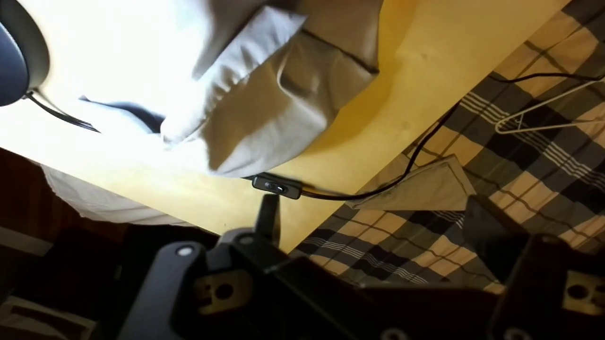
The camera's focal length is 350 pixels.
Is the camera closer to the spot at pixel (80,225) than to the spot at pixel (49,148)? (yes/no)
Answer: no
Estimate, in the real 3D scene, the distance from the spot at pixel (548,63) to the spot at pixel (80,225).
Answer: 239.9 centimeters
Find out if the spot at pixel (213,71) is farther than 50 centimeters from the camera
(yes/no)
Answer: no
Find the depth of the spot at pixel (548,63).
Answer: 75.5 centimeters
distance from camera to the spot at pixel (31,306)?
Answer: 181.0 centimeters
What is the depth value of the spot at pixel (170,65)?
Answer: 23.1 centimeters
